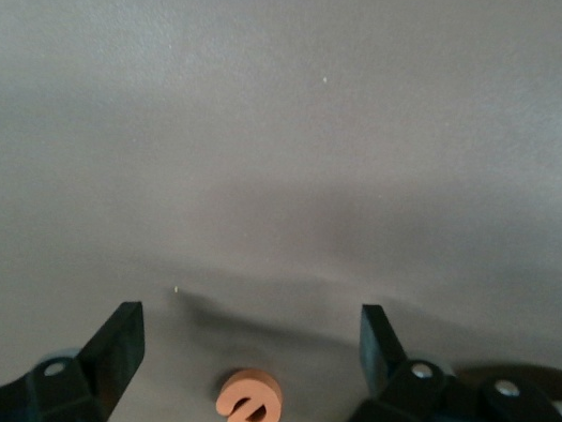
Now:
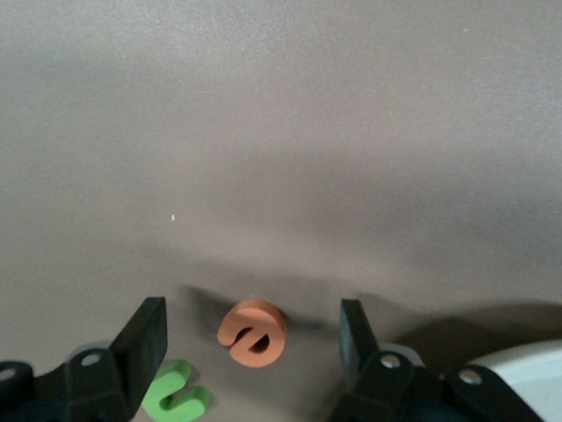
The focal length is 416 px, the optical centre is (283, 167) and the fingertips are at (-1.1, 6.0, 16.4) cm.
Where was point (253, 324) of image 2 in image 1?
[250, 394]
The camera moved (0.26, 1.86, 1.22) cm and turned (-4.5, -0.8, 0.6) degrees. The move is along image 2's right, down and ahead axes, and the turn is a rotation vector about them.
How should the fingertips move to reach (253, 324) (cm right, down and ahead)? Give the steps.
Same point in image 1: (250, 394)
Lens distortion: small, but the shift is too small to rely on once the turn is undone
Depth by eye ≈ 16.3 cm
Right of the camera = (x − centre x) × depth / focal length = (253 − 283) × 16.3 / 416 = -1.2 cm
Down from the camera = (y − centre y) × depth / focal length = (324 − 167) × 16.3 / 416 = 6.2 cm
Offset = (right, down, depth) − fingertips = (-1.2, 6.2, 16.3) − (-1.1, 6.0, 16.4) = (-0.1, 0.2, -0.1) cm
Would the fingertips close on that exact spot? yes
